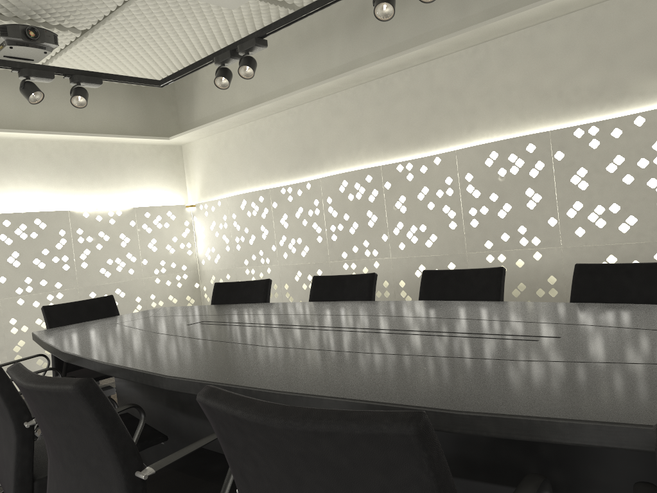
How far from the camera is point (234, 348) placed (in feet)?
5.85

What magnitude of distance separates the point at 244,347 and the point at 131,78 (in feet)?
8.14

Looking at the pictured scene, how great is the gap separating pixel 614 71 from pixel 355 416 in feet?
9.55

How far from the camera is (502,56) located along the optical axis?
11.1 feet

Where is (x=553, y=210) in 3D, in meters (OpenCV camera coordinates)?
(1.26, -0.20, 3.19)

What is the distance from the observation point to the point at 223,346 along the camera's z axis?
184 cm

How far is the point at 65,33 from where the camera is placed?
3774mm

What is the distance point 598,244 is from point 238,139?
3219 millimetres

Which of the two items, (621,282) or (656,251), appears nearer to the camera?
(621,282)

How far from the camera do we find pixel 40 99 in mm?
3197

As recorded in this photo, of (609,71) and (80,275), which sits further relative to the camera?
(80,275)

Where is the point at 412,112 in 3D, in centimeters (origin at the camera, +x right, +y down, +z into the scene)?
(57, -90, 384)

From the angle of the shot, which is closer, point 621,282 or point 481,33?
point 621,282

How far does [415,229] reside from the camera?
3920mm

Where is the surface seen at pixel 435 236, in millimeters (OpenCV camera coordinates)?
(718, -64, 3813)

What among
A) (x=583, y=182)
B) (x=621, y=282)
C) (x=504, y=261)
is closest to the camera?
(x=621, y=282)

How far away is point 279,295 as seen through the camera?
4.85 meters

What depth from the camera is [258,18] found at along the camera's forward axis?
3895 millimetres

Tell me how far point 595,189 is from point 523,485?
251cm

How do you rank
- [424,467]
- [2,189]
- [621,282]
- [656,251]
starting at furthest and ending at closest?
1. [2,189]
2. [656,251]
3. [621,282]
4. [424,467]

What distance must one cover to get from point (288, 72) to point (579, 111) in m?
2.37

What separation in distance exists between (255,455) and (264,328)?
1275 mm

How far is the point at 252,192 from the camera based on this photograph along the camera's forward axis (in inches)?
194
